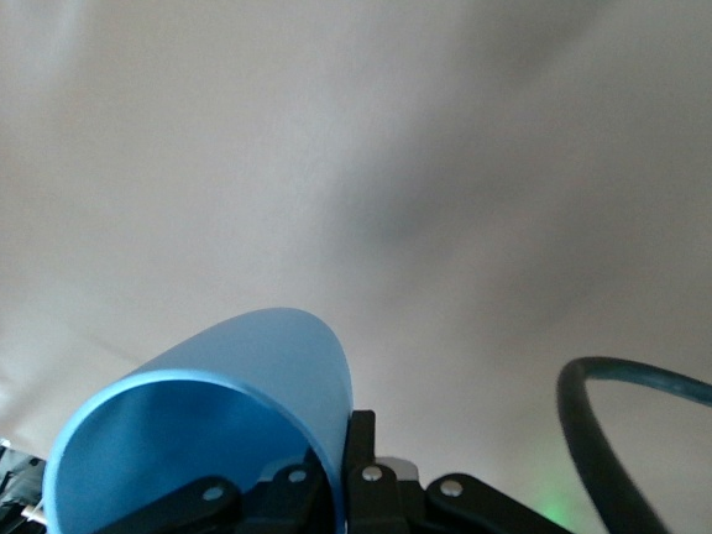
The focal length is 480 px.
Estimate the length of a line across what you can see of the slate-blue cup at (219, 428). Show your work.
Real size ≈ 7.6 cm
Edge pixels: (62, 430), (347, 427)
Size in the image = √((347 - 62)² + (430 - 427)²) = 285 px
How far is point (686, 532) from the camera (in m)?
0.588
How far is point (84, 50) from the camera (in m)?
0.353
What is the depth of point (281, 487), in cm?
11.2
